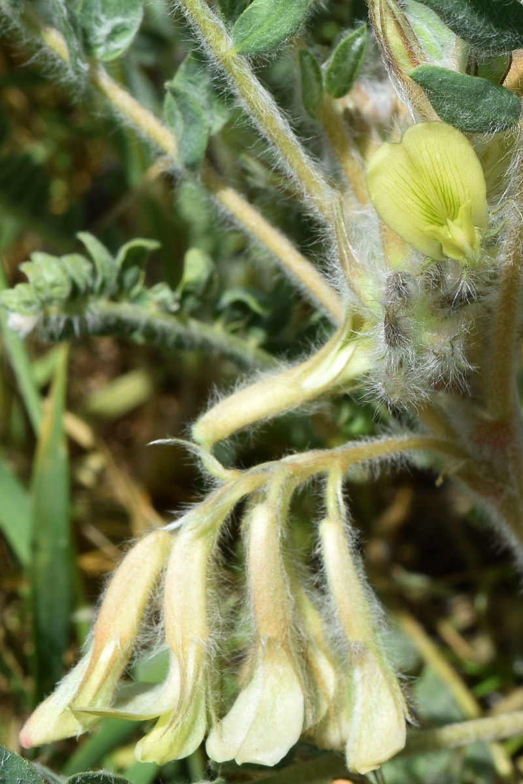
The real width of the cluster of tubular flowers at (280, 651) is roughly 2.9 centimetres.
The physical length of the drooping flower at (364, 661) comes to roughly 2.5 centimetres.
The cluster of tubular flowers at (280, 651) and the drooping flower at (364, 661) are 0.8 centimetres apart.
